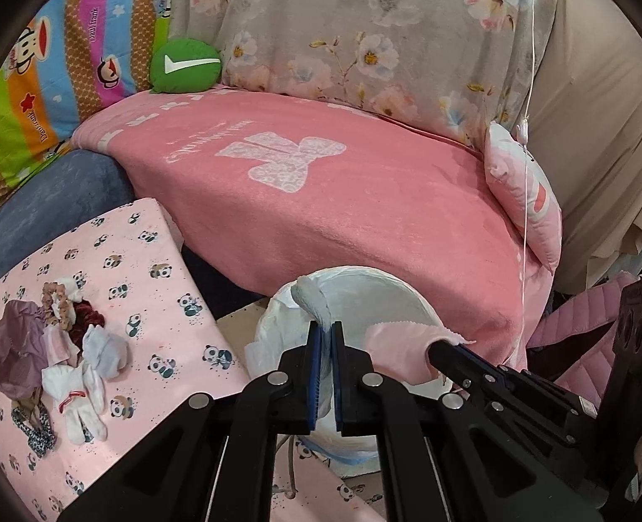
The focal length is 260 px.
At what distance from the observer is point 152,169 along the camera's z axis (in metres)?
0.46

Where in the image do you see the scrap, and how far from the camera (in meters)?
(402, 345), 0.162 meters

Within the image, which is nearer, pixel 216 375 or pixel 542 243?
pixel 216 375

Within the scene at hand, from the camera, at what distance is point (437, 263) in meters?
0.37

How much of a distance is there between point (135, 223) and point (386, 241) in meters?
0.43

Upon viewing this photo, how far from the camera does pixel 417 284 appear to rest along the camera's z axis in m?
0.37

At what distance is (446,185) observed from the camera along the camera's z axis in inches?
21.04

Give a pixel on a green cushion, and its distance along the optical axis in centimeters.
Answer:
[185,65], 75.7 centimeters

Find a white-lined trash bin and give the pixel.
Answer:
[389, 299]

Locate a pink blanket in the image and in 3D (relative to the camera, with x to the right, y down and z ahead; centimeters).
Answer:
(323,190), at (0.3, -12.2, 43.6)

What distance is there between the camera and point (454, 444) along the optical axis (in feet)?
0.16

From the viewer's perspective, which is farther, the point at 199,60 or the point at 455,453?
the point at 199,60

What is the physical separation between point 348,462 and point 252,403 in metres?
0.24

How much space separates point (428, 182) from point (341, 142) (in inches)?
9.28

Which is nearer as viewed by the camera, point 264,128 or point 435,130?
point 264,128

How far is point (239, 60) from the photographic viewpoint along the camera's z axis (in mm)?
807

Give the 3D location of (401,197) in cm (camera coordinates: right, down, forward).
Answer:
(15.4, -12.1, 46.6)

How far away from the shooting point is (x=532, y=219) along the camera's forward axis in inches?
18.80

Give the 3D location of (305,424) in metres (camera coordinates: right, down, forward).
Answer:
(-0.005, 0.049, 0.066)

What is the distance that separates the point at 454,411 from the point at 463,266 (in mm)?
373

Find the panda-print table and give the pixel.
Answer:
(164,282)

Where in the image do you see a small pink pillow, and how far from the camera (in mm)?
(532, 199), 455 mm

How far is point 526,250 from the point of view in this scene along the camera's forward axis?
1.852 ft
